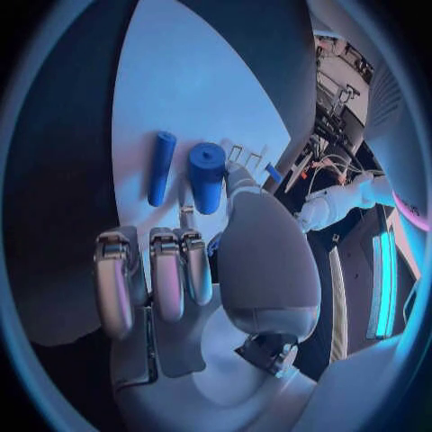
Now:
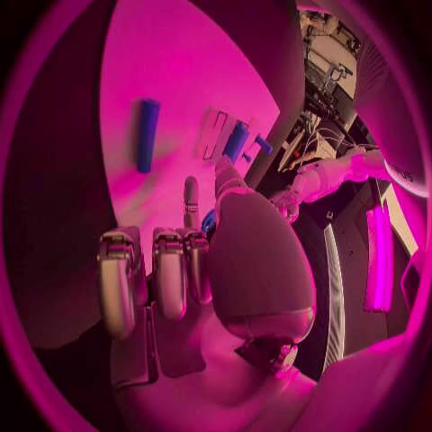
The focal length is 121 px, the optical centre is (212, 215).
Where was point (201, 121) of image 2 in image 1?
hidden
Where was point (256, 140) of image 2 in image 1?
[266, 168]
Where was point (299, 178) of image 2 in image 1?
[307, 206]
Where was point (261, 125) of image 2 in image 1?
[271, 154]
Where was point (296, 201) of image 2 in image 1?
[303, 228]
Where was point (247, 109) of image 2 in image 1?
[259, 139]
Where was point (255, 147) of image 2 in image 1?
[264, 174]
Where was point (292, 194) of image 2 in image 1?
[299, 222]
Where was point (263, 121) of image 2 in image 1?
[274, 149]
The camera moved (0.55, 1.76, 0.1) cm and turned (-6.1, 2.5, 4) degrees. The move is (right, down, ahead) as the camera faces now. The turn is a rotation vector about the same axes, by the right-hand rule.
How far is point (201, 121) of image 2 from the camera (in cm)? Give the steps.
Match in image 1: hidden, so can't triangulate
Estimated depth: about 12.6 cm
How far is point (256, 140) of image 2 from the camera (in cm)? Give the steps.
Match in image 1: (266, 168)
Lens distortion: too large to triangulate
Estimated depth: about 25.0 cm
